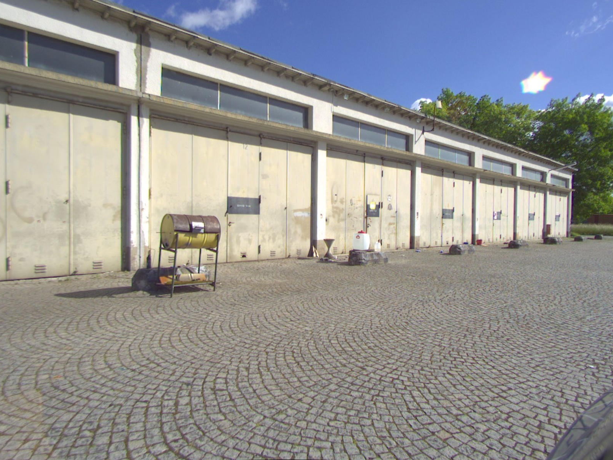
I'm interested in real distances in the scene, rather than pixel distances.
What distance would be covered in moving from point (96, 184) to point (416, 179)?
12.8m

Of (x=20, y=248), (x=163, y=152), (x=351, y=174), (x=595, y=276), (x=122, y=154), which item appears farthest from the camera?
(x=351, y=174)

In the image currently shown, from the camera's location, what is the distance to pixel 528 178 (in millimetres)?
25668

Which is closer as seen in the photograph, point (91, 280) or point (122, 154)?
point (91, 280)

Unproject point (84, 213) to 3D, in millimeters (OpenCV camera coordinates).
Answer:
(-4796, -336, 7997)

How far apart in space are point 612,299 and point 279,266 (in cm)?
684

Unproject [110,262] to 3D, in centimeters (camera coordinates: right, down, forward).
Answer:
(-443, 70, 838)

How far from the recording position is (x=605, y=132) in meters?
34.6

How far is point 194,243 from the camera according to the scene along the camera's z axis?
653 centimetres

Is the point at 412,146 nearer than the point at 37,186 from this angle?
No

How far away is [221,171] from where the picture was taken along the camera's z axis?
10261mm

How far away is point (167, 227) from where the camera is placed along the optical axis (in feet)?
20.9

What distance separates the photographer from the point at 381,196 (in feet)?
49.9

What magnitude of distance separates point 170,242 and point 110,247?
120 inches

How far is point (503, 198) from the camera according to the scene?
23.3 m

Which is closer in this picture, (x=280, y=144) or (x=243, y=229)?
(x=243, y=229)

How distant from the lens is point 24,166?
23.7 ft

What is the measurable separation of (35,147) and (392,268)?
8519 mm

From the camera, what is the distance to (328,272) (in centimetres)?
926

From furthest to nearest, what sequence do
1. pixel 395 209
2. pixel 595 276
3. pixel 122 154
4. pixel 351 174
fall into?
1. pixel 395 209
2. pixel 351 174
3. pixel 595 276
4. pixel 122 154

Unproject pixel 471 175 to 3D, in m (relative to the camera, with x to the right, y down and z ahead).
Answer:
(8.69, -2.77, 20.54)

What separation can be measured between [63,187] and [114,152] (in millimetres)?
1293

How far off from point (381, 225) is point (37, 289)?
38.4ft
